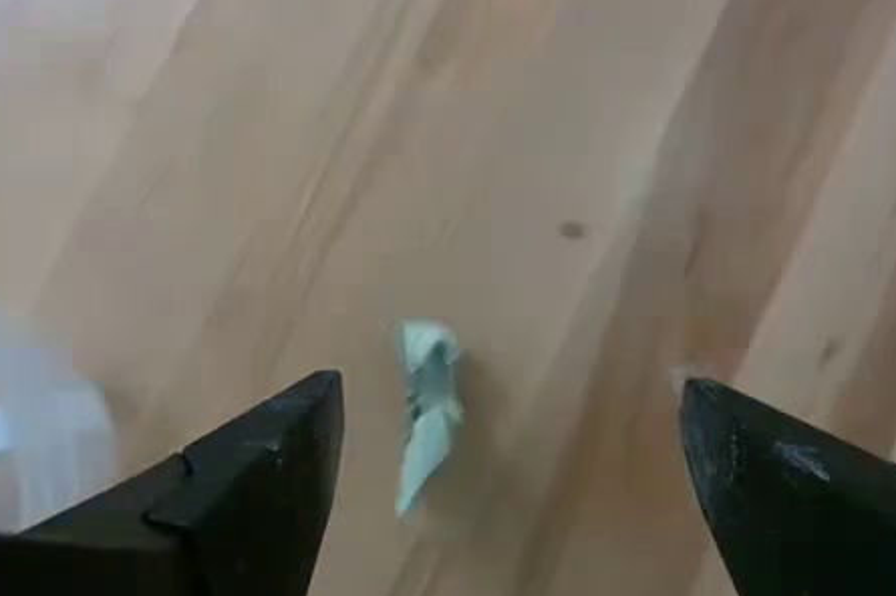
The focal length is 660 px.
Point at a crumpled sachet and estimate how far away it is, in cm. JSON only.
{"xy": [425, 415], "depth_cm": 17.0}
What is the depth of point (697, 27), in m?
0.180
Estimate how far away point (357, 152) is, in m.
0.181
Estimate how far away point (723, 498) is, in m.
0.093
